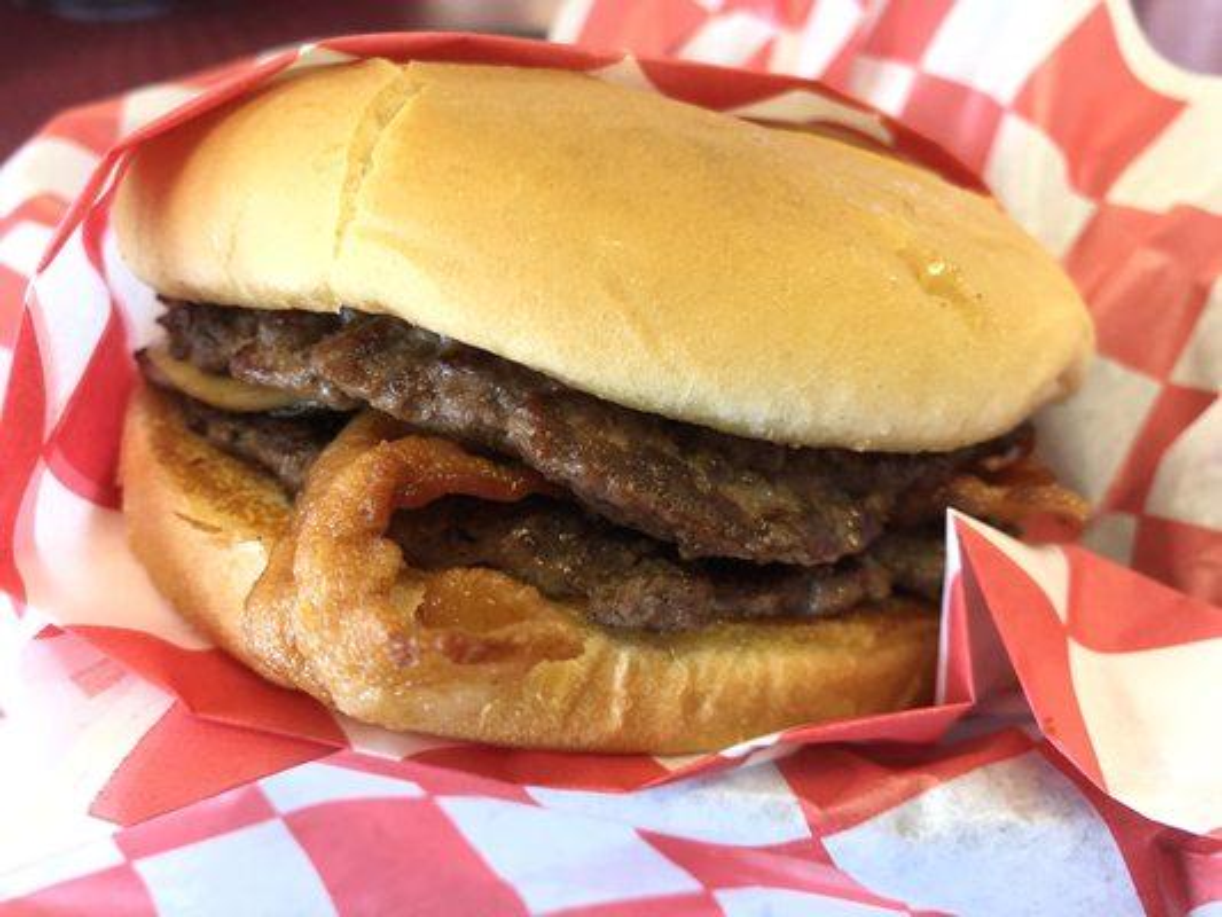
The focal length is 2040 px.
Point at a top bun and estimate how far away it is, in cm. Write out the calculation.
Pixel: (617, 253)
Endpoints: (136, 157), (1085, 342)
Apparent span = sqrt((1085 - 136)^2 + (342 - 157)^2) = 967 px
True span: about 11.3 cm
Distance from the camera = focal length * true span / apparent span = 2040 * 11.3 / 967 = 23.8 cm
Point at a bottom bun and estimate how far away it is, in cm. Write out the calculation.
Pixel: (473, 624)
Endpoints: (129, 535), (927, 700)
Apparent span = sqrt((927 - 129)^2 + (700 - 535)^2) = 815 px
True span: about 9.5 cm
Distance from the camera = focal length * true span / apparent span = 2040 * 9.5 / 815 = 23.8 cm
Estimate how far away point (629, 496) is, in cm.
23.3
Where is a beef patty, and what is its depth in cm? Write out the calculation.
Pixel: (611, 468)
Endpoints: (143, 365), (941, 571)
Apparent span = sqrt((941 - 143)^2 + (571 - 365)^2) = 824 px
True span: about 9.8 cm
Distance from the camera = focal length * true span / apparent span = 2040 * 9.8 / 824 = 24.3 cm
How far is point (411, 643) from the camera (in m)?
0.22
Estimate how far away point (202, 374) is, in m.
0.27
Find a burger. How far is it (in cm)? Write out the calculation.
Pixel: (574, 404)
Endpoints: (141, 363), (1076, 500)
Apparent span = sqrt((1076 - 141)^2 + (500 - 363)^2) = 945 px
True span: about 11.1 cm
Distance from the camera = focal length * true span / apparent span = 2040 * 11.1 / 945 = 24.0 cm
